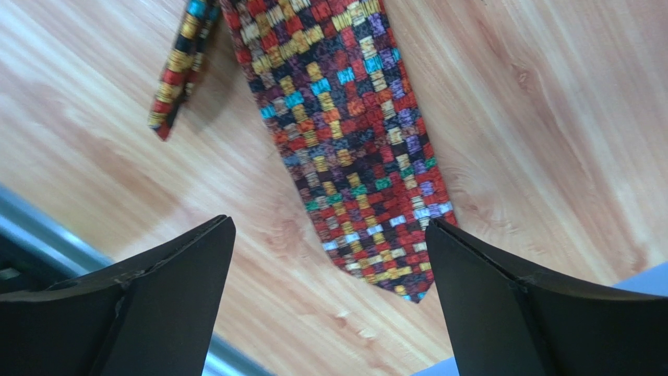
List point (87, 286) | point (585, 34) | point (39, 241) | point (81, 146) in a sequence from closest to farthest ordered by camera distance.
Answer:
point (87, 286), point (585, 34), point (81, 146), point (39, 241)

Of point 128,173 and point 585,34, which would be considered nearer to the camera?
point 585,34

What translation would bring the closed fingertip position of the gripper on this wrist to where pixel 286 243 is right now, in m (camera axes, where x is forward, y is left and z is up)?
(0.057, 0.026, -0.017)

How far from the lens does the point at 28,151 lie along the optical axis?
190 millimetres

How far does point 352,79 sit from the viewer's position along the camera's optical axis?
157 millimetres

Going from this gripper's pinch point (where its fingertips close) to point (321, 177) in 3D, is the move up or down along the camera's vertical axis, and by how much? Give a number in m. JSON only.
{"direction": "up", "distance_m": 0.022}

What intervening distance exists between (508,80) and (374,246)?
0.364 ft

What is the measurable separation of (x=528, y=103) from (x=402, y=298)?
0.137 metres

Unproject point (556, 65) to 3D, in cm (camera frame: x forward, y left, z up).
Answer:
(14.9, -10.1, 5.4)

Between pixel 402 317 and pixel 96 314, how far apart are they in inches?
7.91

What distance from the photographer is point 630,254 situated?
7.53 inches

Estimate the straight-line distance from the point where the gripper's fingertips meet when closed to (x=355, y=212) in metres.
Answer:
0.044

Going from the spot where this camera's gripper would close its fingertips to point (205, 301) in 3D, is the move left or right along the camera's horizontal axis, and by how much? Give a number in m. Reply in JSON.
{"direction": "left", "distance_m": 0.043}

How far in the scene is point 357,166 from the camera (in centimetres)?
17.8

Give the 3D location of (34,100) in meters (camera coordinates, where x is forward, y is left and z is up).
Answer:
(0.175, 0.155, 0.046)

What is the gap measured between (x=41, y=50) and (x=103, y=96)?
3.3cm

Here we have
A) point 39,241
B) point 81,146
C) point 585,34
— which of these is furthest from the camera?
point 39,241

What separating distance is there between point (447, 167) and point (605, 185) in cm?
8.2

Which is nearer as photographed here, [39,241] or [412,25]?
[412,25]

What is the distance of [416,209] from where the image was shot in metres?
0.187

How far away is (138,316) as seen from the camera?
0.078m

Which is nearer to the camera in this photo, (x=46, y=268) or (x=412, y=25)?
(x=412, y=25)

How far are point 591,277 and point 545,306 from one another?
7.11 inches

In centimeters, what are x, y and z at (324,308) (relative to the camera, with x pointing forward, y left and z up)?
(23.0, 0.3, -8.3)

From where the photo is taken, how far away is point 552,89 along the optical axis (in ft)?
0.503

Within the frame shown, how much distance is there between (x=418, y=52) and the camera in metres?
0.151

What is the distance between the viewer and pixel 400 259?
0.203 meters
